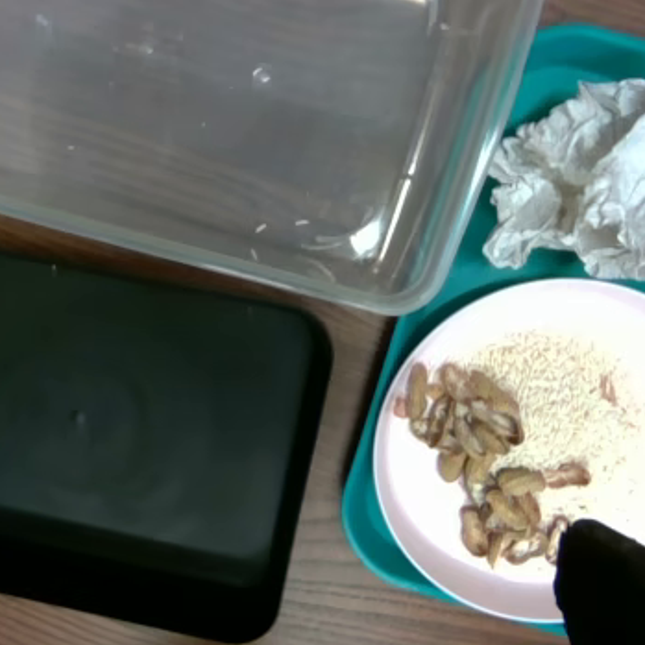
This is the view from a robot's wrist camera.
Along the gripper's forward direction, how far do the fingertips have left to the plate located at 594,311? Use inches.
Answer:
Estimated 8.1 inches.
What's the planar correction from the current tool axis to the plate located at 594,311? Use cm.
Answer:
Shift 16.3 centimeters right and 5.2 centimeters down.
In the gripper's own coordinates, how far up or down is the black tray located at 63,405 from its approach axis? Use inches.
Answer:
You'd move 4.7 inches down.
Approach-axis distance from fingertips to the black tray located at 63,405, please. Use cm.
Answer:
That'd be 22.0 centimeters.
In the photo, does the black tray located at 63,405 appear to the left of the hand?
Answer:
yep
